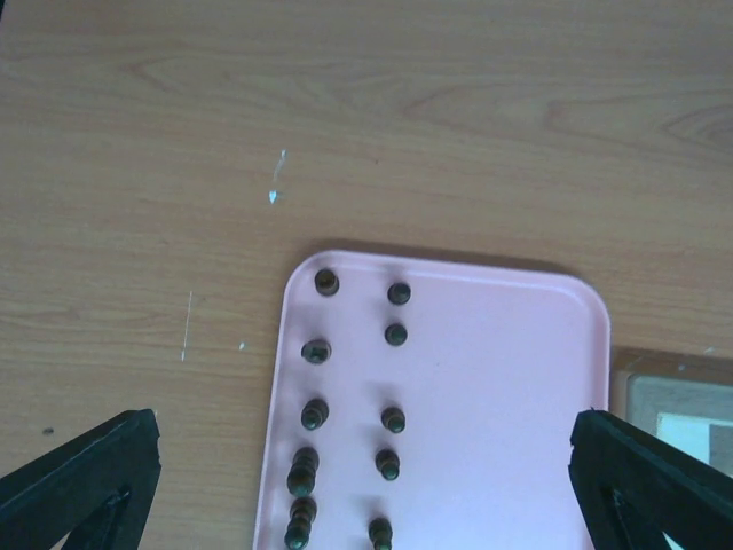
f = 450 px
Operator: Please report the distance between the lens and the spot at (517, 28). I need it in millimeters. Digits only.
Robot: 342
Operator: distance from the spot at (372, 331) to the spot at (517, 28), in millimeters? Digits only.
Robot: 258
Operator: Guess how far the spot at (372, 331) is from the lens. I need it in millimeters. Digits only.
Robot: 306
